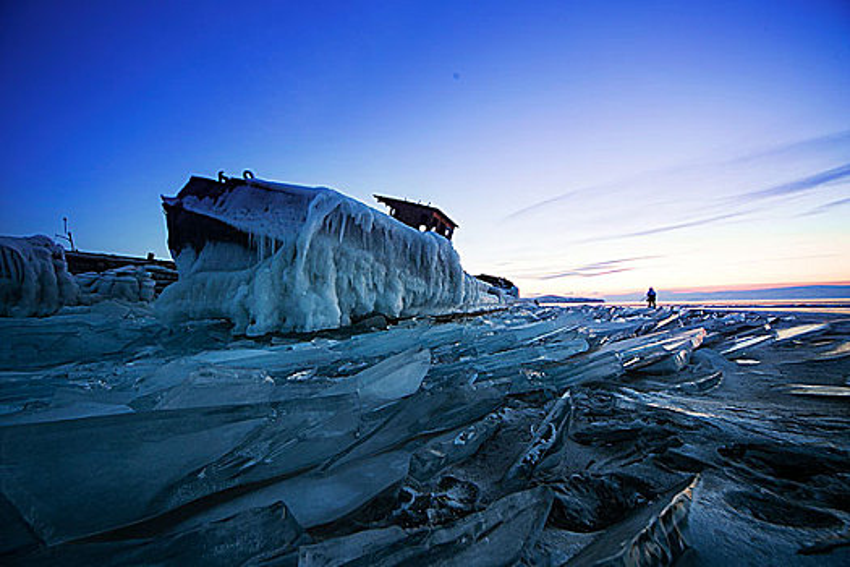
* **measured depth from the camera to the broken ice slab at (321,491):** 1113 mm
